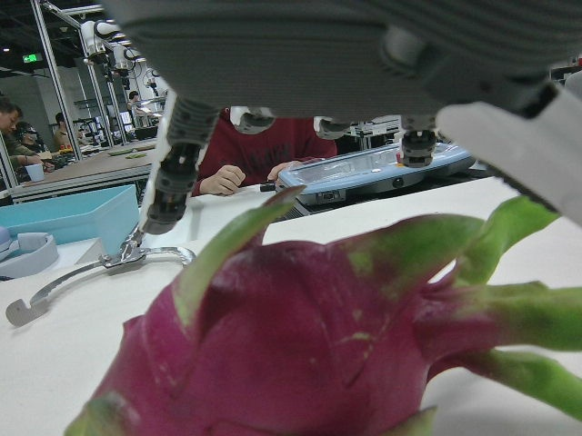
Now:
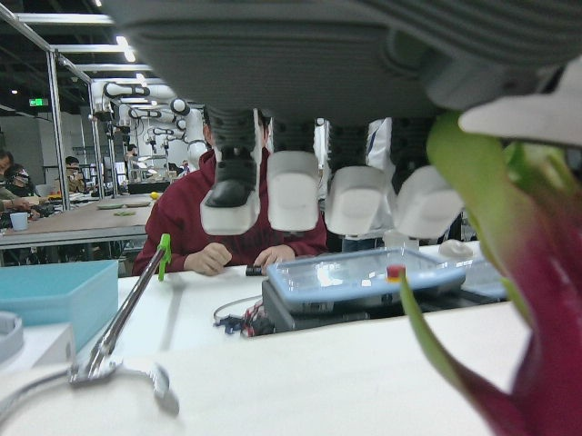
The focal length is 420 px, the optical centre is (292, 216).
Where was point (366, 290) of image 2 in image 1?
[377, 175]
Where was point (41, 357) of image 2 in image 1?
[77, 261]
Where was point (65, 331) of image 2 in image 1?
[95, 243]
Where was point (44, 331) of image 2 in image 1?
[75, 246]
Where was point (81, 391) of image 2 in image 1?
[117, 276]
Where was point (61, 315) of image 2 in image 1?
[89, 231]
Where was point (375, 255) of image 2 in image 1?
[384, 150]
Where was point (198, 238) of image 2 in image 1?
[212, 164]
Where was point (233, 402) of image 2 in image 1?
hidden
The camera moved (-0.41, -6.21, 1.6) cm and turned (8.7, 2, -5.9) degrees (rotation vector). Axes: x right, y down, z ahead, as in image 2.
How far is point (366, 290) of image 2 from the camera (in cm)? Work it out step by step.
Same point in image 1: (377, 175)
Lens distortion: small
Corrected for the turn = (377, 175) rotated by (-8.7, -2, 5.9) degrees = (362, 247)
Parallax in y = 247 - 290 = -43 px
Pixels from centre = 247 - 216 = 31 px
Depth = (focal length · move down - pixels from centre · move ahead) / parallax = (420 · (-6.21) - 31 · 1.6) / (-43) = (-2608.2 - 49.6) / (-43) = -2657.8 / (-43) = 61.8 cm
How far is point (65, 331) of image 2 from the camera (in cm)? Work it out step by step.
Same point in image 1: (95, 243)
Lens distortion: small
Corrected for the turn = (95, 243) rotated by (-8.7, -2, 5.9) degrees = (68, 287)
Parallax in y = 287 - 331 = -44 px
Pixels from centre = 287 - 216 = 71 px
Depth = (focal length · move down - pixels from centre · move ahead) / parallax = (420 · (-6.21) - 71 · 1.6) / (-44) = (-2608.2 - 113.6) / (-44) = -2721.8 / (-44) = 61.9 cm
